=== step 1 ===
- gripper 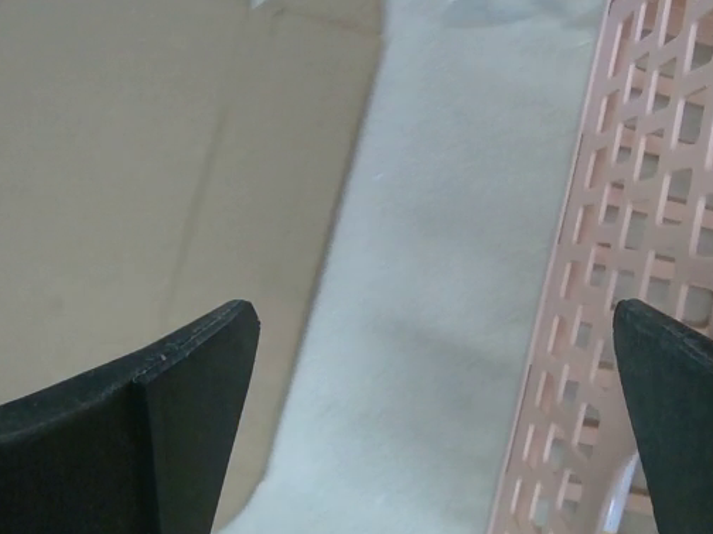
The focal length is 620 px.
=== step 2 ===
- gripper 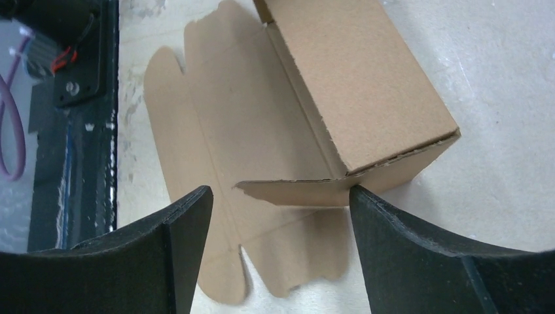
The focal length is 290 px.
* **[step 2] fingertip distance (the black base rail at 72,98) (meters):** 0.304
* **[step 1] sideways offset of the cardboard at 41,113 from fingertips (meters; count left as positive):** 0.148
